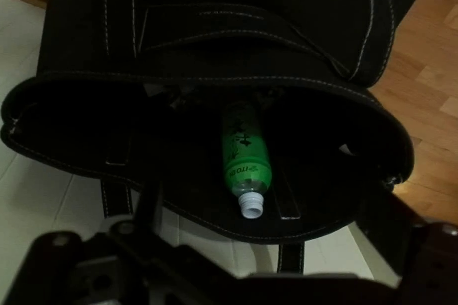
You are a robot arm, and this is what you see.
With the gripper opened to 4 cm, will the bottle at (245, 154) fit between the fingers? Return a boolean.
False
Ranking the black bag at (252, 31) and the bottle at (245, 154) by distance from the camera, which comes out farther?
Probably the bottle.
